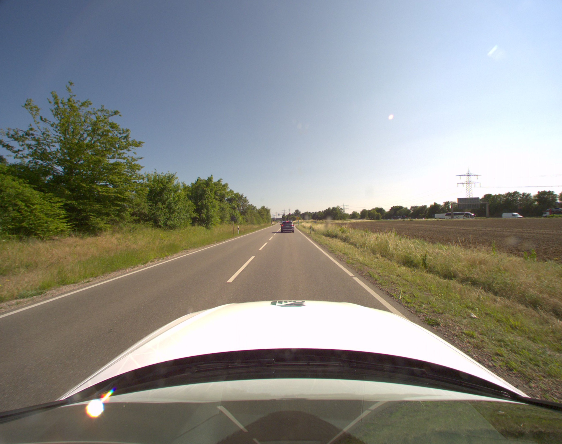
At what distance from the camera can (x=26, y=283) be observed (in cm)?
520

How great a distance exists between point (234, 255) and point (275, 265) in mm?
3130

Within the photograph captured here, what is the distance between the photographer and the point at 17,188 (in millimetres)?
7700

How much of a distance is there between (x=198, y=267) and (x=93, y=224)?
754 centimetres

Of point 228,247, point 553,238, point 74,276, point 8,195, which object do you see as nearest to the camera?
point 74,276

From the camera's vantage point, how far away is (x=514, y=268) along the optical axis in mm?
5153

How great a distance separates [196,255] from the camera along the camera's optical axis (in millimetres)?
9763

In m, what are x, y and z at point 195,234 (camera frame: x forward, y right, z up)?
(19.78, -8.43, -1.23)

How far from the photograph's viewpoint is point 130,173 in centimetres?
1241

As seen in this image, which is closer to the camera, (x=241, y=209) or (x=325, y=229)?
(x=325, y=229)

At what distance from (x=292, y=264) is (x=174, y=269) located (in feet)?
12.9

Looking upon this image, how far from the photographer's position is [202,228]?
23.3m

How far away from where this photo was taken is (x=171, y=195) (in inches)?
690

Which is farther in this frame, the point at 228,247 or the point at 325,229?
the point at 325,229

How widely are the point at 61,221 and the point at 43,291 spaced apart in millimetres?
5782

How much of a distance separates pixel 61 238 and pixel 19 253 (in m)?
3.01

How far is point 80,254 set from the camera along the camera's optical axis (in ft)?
27.9

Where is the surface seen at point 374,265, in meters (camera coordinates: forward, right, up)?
(7.00, 2.98, -1.46)

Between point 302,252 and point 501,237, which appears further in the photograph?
point 501,237

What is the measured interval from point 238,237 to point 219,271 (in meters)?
14.3

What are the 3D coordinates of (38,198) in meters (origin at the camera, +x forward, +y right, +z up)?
(8.08, -9.48, 0.84)

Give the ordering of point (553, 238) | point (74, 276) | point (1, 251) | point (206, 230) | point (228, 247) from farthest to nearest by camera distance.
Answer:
point (206, 230) → point (553, 238) → point (228, 247) → point (1, 251) → point (74, 276)

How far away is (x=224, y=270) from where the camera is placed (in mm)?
6537
